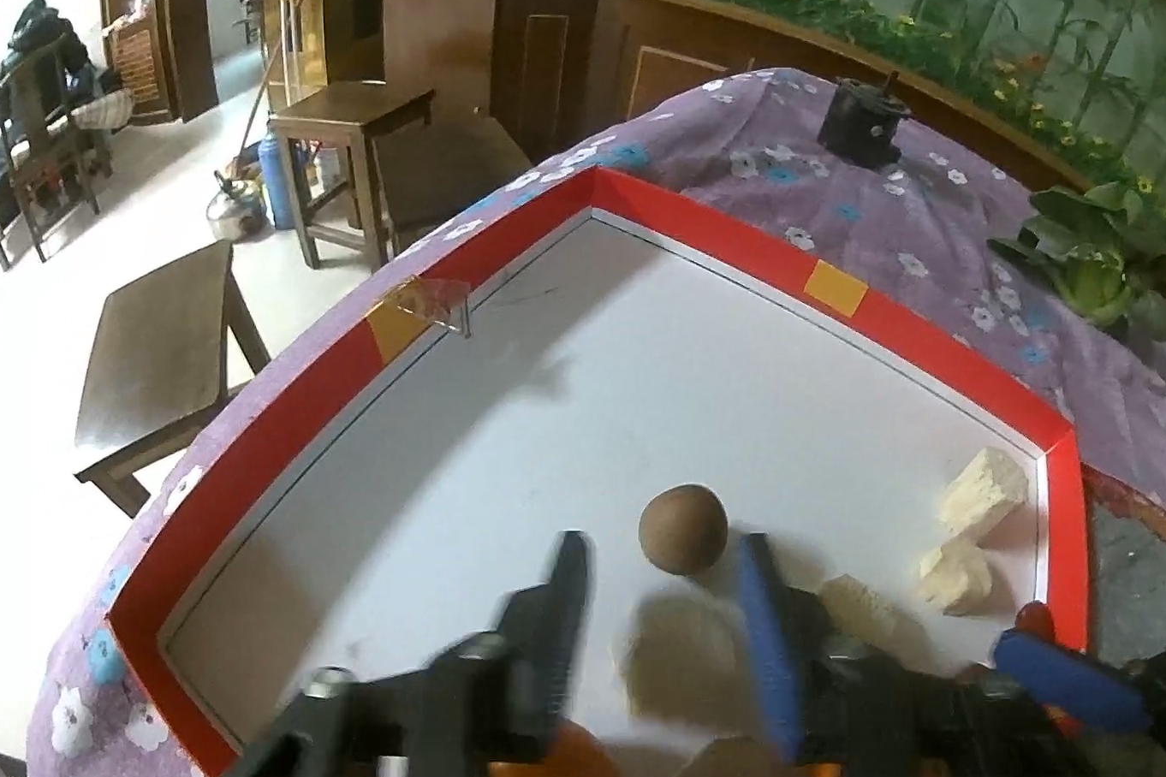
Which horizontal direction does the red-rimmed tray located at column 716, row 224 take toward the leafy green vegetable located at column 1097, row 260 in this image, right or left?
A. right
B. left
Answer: A.
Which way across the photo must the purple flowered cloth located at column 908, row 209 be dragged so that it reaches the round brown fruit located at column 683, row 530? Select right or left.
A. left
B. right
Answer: A.
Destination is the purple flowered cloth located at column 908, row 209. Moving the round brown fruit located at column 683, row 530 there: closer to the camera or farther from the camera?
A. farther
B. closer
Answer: A.
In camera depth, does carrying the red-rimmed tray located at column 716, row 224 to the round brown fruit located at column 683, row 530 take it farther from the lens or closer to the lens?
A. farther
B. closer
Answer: B.
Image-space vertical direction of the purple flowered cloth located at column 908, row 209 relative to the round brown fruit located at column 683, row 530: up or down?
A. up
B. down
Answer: A.
